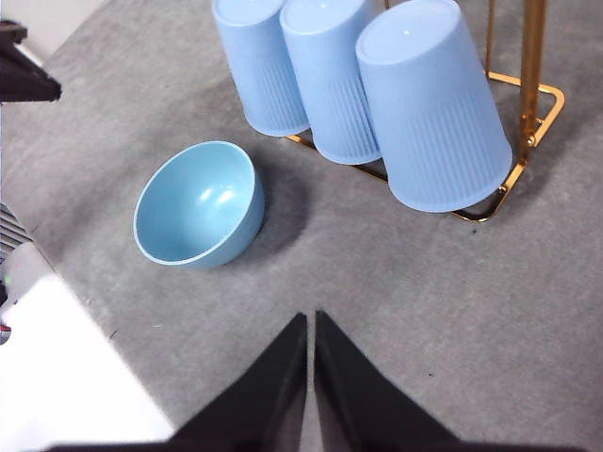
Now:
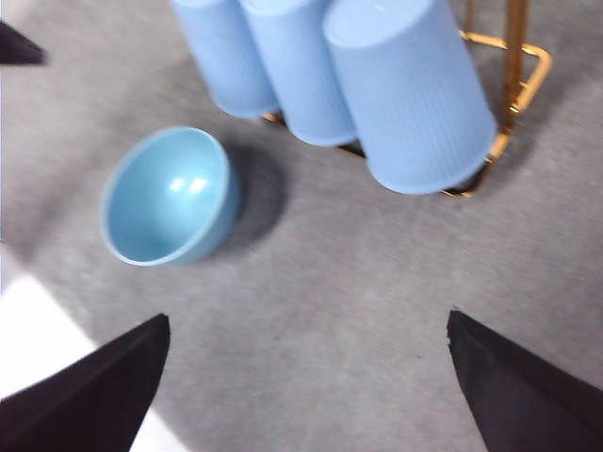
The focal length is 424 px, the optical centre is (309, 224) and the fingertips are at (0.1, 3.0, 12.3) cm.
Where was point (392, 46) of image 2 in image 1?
[416, 65]
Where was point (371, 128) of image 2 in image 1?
[394, 144]
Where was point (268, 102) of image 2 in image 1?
[299, 121]
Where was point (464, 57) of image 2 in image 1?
[482, 82]
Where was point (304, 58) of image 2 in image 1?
[335, 77]
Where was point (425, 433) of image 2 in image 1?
out of view
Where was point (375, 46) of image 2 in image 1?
[401, 64]
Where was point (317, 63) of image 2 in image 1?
[348, 82]
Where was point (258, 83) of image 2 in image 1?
[290, 102]
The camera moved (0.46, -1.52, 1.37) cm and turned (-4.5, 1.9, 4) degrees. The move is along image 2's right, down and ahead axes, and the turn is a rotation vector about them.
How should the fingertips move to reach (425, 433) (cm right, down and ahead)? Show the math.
Match in image 1: out of view, so can't triangulate
Depth by eye ≈ 26.1 cm
Right of the camera = (x - centre x) · depth / focal length = (425 - 309) · 26.1 / 424 = 7.1 cm
Down from the camera = (y - centre y) · depth / focal length = (433 - 224) · 26.1 / 424 = 12.9 cm
From the fingertips = (right, down, depth) - fingertips = (7.1, 12.9, 26.1) - (0.1, 3.0, 12.3) = (7.0, 9.9, 13.8) cm
Is that point where the fingertips would close? no
